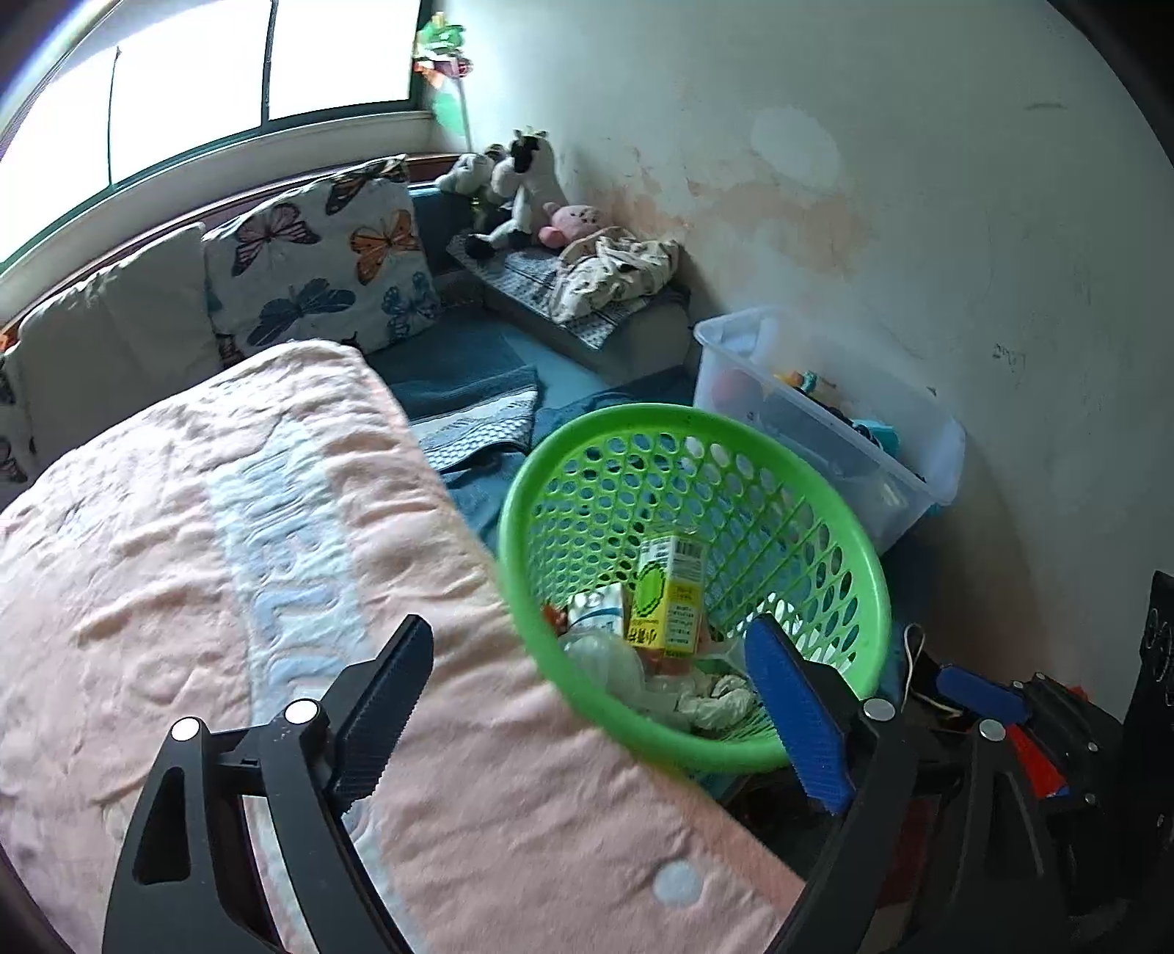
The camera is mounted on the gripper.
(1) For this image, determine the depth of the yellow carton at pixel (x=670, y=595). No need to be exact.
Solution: 36 cm.
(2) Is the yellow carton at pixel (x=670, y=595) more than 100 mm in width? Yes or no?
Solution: No.
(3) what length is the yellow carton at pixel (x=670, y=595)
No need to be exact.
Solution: 10 cm.
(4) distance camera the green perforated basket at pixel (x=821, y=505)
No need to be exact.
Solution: 33 cm.
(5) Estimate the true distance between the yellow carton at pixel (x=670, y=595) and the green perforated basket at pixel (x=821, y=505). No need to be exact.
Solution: 14 cm.
